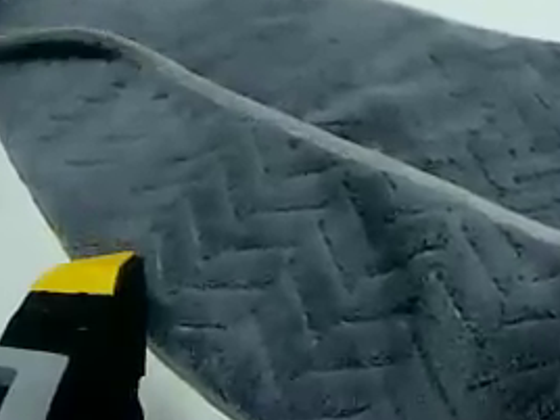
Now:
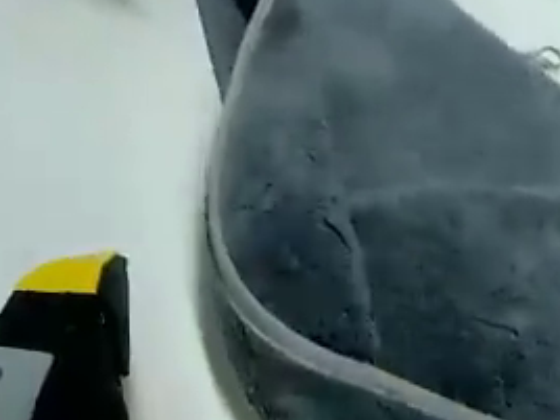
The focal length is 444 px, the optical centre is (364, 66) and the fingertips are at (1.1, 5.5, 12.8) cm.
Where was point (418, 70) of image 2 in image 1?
[196, 49]
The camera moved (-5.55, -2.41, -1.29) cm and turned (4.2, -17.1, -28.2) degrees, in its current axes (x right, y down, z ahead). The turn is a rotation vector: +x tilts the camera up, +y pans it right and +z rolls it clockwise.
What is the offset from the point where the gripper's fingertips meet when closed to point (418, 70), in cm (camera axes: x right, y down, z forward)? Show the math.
Same point in image 1: (196, 49)
Lens distortion: too large to triangulate
Depth: about 29.5 cm
Right of the camera = (x - centre x) * depth / focal length = (418 - 364) * 29.5 / 444 = 3.6 cm
Down from the camera = (y - centre y) * depth / focal length = (70 - 66) * 29.5 / 444 = 0.3 cm
Offset = (right, down, depth) - fingertips = (3.6, 0.3, 29.5) - (1.1, 5.5, 12.8) = (2.5, -5.2, 16.7) cm
Between the fingers? no
